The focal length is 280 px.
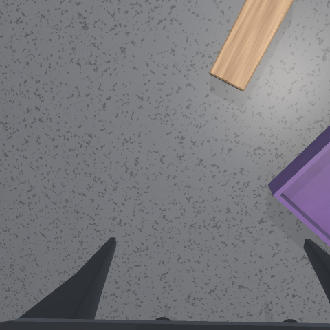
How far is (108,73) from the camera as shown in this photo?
0.260m

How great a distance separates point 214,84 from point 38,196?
215 millimetres

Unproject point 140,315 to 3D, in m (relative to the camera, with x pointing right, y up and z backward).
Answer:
(-0.027, -0.166, -0.309)

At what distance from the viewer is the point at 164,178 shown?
0.882 feet

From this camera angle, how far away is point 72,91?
27.2cm

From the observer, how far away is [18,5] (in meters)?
0.266

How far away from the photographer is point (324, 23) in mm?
212

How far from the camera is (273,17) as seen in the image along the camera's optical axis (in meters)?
0.205

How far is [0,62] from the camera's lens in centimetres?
28.2

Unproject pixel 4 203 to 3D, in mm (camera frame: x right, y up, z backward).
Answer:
(-174, -42, -317)

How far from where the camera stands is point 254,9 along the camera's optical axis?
0.207 m

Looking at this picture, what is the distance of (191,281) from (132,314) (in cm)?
8.2

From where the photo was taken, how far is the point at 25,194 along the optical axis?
309mm

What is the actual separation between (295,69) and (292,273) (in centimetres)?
18.8

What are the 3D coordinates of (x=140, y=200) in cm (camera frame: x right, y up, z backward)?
(-2.5, -3.5, -28.0)

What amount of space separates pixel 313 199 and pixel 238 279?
10.8 centimetres
